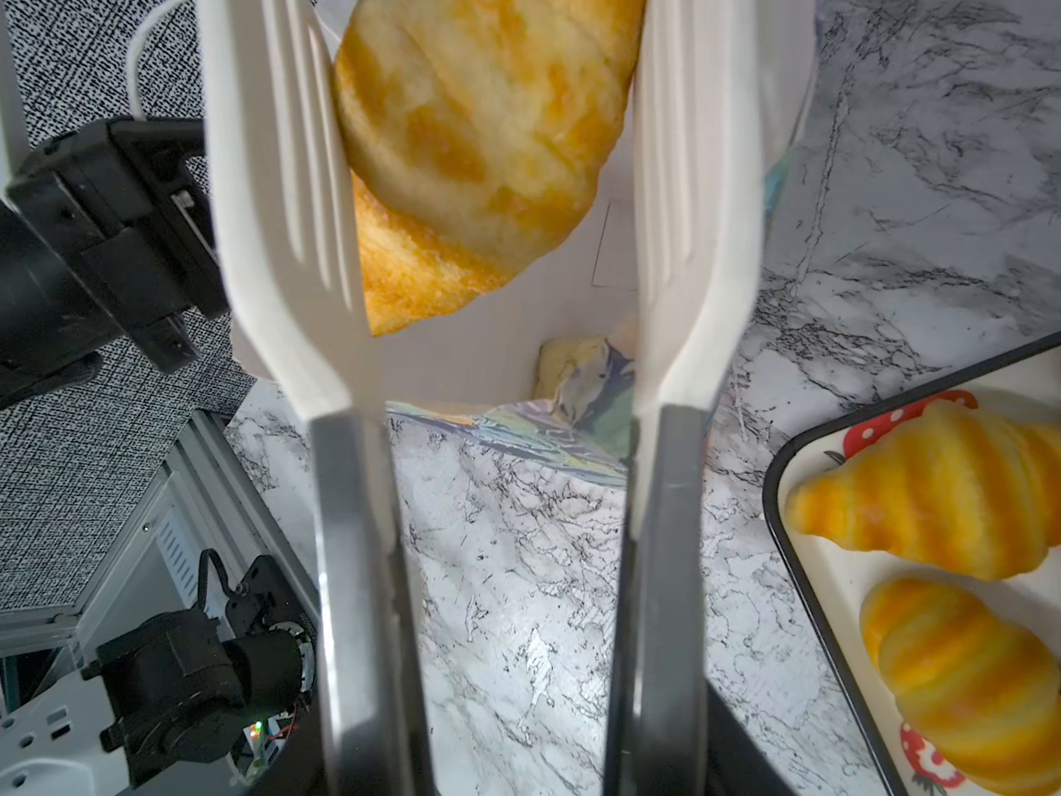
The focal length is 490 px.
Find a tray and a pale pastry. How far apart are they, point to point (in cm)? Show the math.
Tray: pixel (1017, 383), depth ≈ 26.7 cm
Pale pastry: pixel (973, 677), depth ≈ 21.9 cm
Difference in the image plane ≈ 14.0 cm
Depth difference = 26.7 - 21.9 = 4.8 cm
Total distance = sqrt(difference in the image plane^2 + depth difference^2) = sqrt(14.0^2 + 4.8^2) = 14.8 cm
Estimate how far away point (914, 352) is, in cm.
30.0
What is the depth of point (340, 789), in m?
0.058
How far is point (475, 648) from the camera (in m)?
0.374
